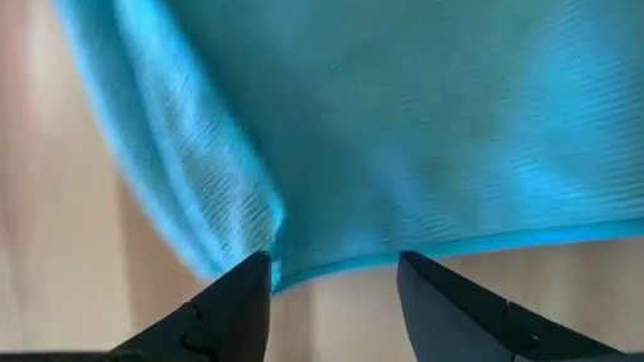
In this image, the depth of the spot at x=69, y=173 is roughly 0.173 meters.
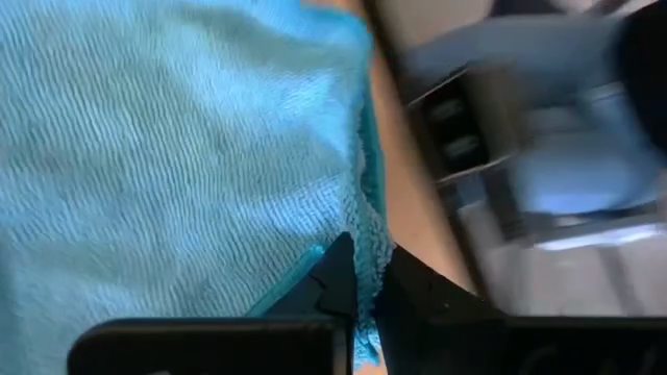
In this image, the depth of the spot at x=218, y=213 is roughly 0.127 meters.
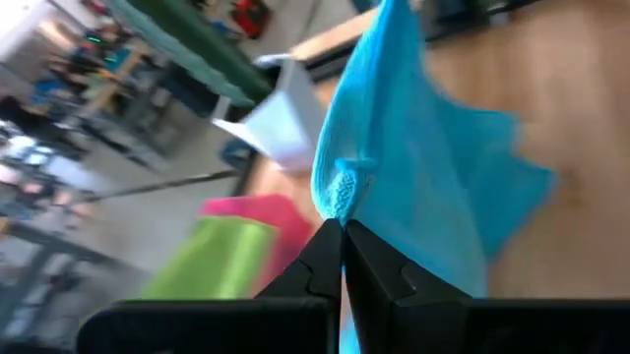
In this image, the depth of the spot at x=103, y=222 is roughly 3.763 meters.
